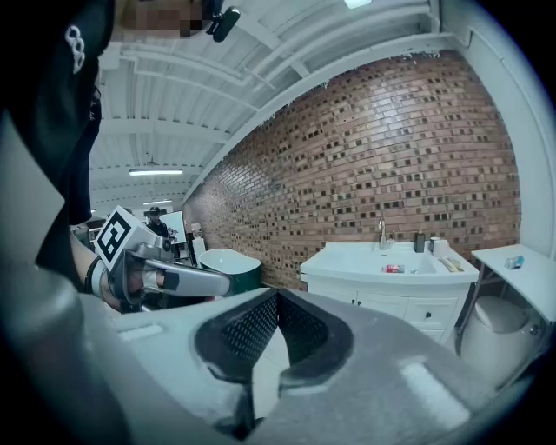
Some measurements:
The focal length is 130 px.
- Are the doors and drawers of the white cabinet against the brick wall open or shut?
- They are shut.
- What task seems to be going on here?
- A person seems to be using hand-held grippers near a sink area, but the exact task isn't clear.
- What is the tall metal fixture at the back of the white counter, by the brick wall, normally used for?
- It is a faucet, used for running water into the sink.
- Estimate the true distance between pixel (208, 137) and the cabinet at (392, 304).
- Around 300 centimeters.
